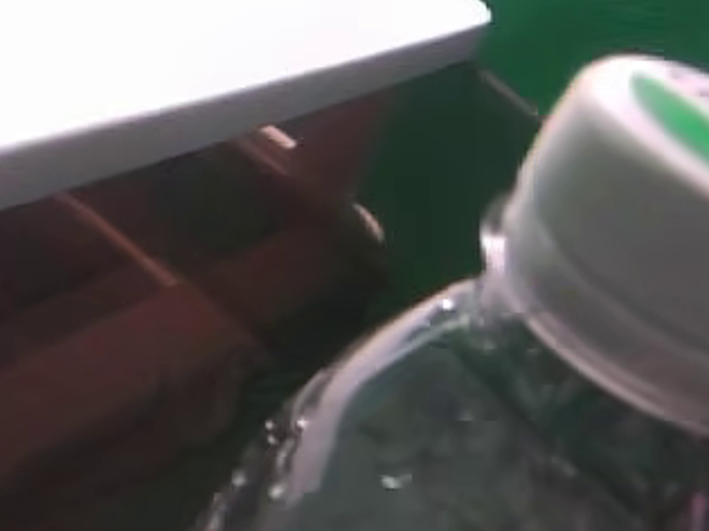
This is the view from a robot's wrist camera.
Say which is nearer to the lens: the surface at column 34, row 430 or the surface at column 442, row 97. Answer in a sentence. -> In the comparison between the surface at column 34, row 430 and the surface at column 442, row 97, the closer to the camera is the surface at column 34, row 430.
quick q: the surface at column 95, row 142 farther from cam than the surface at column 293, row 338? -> No
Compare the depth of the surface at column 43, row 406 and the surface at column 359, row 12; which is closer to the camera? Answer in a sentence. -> When the surface at column 43, row 406 and the surface at column 359, row 12 are compared by distance to the camera, the closer is the surface at column 43, row 406.
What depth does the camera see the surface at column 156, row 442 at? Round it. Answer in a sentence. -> The z-distance from the camera to the surface at column 156, row 442 is 34cm.
